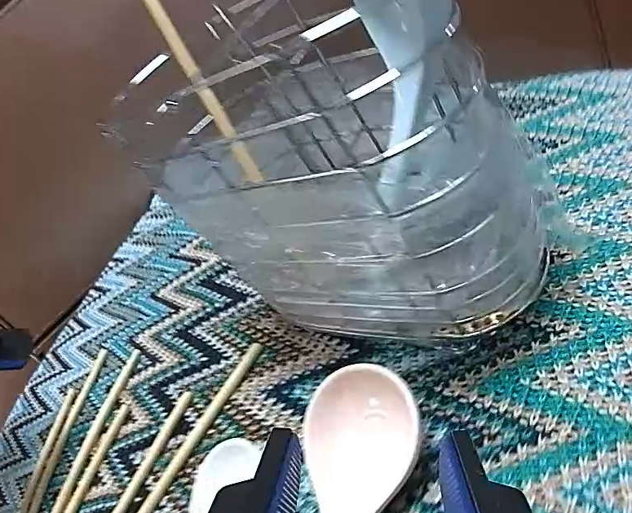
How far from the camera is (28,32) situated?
395mm

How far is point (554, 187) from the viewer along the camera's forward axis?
223 millimetres

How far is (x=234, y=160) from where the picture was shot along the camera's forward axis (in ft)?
0.532

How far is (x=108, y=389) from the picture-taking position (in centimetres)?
30.7

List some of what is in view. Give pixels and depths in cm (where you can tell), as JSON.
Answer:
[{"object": "pink-white spoon", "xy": [346, 478], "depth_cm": 16.3}, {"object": "small white spoon", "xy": [216, 478]}, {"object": "pale blue spoon", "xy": [397, 3], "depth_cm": 12.5}, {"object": "clear plastic utensil holder", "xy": [355, 215]}]

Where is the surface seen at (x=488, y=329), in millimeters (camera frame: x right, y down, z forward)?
(65, 27, 182)

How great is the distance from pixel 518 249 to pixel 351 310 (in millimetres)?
70

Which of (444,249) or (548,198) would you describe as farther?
(548,198)

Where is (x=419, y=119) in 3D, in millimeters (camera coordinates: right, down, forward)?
(27, -38, 132)

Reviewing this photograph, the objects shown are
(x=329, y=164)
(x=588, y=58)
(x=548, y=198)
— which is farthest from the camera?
(x=588, y=58)

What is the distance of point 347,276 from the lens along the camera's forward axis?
18.1cm

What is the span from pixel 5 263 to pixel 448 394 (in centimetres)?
51.0

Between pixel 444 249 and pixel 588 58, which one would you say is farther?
pixel 588 58

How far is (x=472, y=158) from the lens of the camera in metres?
0.143

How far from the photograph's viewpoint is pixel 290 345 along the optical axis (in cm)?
24.3

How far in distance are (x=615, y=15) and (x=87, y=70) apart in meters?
0.695

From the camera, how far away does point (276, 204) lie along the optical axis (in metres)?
0.166

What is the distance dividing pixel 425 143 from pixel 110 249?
0.476 meters
